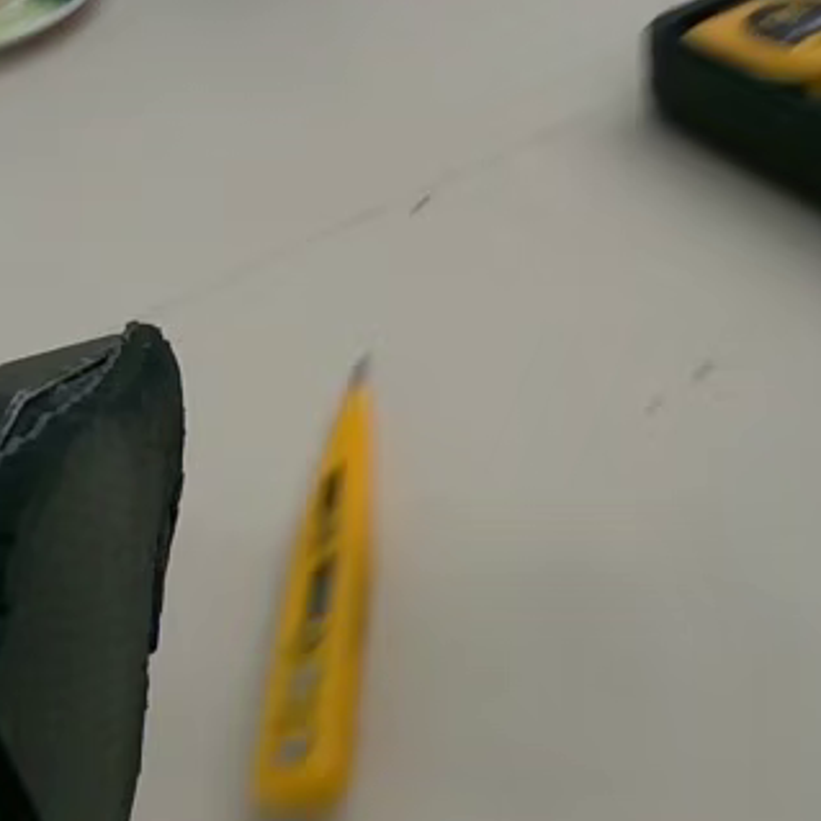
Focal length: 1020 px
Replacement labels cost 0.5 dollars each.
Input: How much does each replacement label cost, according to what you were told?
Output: Each replacement label costs 0.5 dollars.
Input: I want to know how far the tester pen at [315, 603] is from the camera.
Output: About 22 centimetres from the camera.
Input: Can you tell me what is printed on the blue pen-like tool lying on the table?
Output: The tool is yellow, not blue; its markings are too blurry to read.
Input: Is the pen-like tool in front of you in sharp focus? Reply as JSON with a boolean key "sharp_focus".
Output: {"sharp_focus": false}
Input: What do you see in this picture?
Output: A yellow pen-like tool with a pointed tip lies on a pale, marked surface, with a dark gripper finger at the left and a black tray holding something yellow at the top right.
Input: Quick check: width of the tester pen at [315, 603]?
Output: Close to 2 centimetres.
